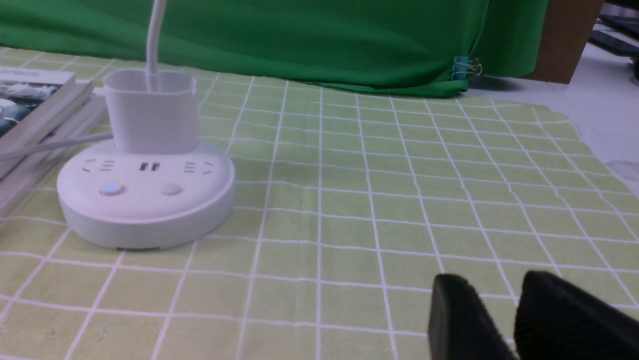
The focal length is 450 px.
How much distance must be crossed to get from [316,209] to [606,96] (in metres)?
0.611

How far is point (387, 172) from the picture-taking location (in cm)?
47.1

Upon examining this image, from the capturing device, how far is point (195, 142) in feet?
1.319

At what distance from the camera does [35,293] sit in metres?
0.294

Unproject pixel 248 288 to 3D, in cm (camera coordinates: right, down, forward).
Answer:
(-5.7, 7.1, 32.0)

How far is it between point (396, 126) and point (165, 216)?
0.323 m

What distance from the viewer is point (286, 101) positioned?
58.7 centimetres

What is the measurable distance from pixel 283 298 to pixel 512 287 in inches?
6.95

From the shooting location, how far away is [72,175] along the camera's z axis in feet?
1.159

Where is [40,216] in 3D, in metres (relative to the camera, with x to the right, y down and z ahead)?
(-0.224, 0.022, 0.353)

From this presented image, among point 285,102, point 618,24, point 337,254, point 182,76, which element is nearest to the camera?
point 337,254

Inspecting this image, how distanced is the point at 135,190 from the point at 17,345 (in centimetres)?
12.6

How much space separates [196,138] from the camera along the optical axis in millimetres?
403

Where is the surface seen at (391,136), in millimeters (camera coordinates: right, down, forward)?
(75, -61, 538)

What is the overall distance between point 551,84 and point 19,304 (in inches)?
31.28

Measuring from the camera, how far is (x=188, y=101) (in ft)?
1.224

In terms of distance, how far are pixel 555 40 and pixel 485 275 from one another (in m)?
0.559

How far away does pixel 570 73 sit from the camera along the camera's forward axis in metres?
0.784

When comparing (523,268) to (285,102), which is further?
(285,102)

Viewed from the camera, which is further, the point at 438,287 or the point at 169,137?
the point at 169,137

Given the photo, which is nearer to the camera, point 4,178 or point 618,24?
point 4,178

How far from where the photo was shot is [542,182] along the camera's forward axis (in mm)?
486

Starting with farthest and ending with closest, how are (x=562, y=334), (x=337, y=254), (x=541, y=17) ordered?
(x=541, y=17), (x=337, y=254), (x=562, y=334)
